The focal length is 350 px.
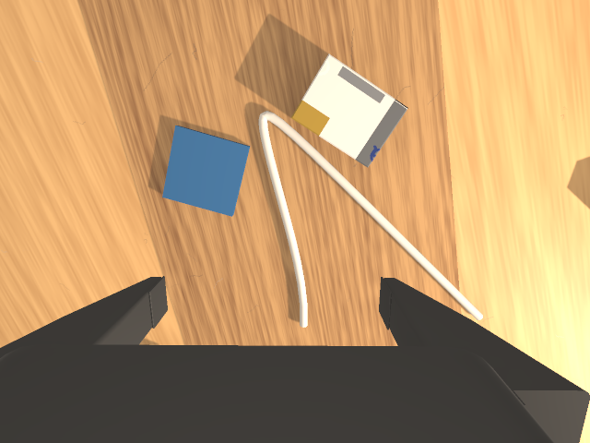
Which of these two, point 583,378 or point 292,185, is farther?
point 583,378

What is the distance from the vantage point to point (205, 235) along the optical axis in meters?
0.266

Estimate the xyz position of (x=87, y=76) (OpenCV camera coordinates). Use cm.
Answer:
(-14.3, -10.0, 23.9)

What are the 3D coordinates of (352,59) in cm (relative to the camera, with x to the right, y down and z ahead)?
(3.8, -10.8, 23.1)

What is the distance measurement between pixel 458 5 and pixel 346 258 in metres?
0.184

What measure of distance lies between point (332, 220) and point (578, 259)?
0.622 ft

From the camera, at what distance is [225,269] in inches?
10.75

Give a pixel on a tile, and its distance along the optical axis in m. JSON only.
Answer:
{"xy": [205, 171], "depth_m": 0.247}

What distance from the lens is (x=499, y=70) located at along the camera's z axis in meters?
0.230

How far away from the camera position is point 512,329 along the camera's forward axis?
280 millimetres

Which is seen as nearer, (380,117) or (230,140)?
(380,117)

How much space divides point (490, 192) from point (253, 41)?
0.648 ft

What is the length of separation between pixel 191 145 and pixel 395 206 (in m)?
0.153

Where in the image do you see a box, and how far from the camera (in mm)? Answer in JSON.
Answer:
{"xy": [348, 111], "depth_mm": 220}

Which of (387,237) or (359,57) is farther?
(387,237)

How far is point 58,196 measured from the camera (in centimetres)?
26.2

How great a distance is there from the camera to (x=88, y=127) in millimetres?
248

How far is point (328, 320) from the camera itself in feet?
0.925

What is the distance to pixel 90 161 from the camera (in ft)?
0.834
